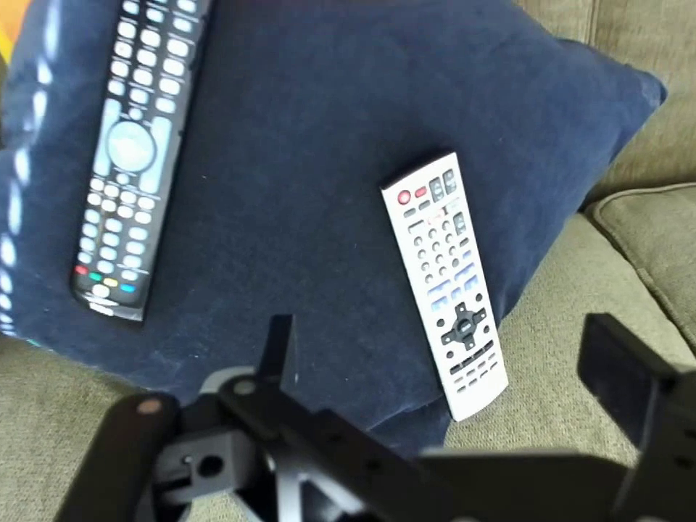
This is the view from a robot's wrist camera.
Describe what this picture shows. A black remote and a white remote lie on a navy pillow on a greenish-beige couch, with dark gripper parts in the foreground.
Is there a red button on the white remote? Yes, near its top.
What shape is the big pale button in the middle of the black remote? It is round.
Hey, which is nearer the camera, the dark remote seen at (130,167) or the pale remote seen at (444,279)? The dark remote
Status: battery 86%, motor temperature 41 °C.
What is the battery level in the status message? 86%
